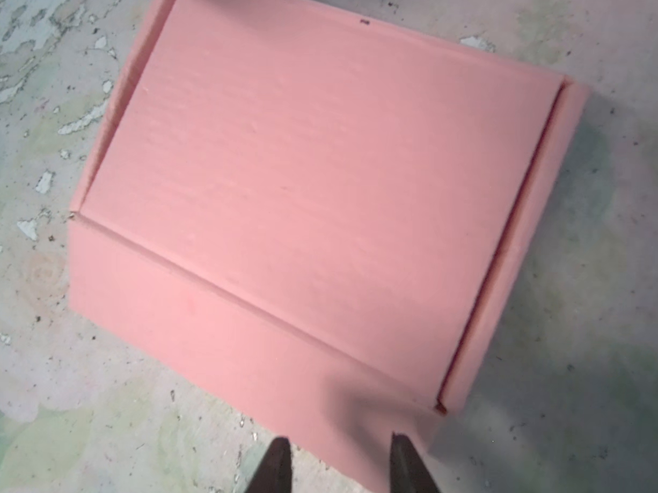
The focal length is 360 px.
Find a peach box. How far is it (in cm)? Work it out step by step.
Location: (317, 181)
Edge pixels: (98, 133), (506, 298)
Size in the image = √((506 − 98)² + (298 − 133)²) = 440 px
True size ≈ 15.3 cm
Depth = focal length × true size ÷ size in the image = 360 × 15.3 ÷ 440 = 12.5 cm
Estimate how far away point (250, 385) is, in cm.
12.8
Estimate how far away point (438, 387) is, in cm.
10.5
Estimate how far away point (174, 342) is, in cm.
13.6
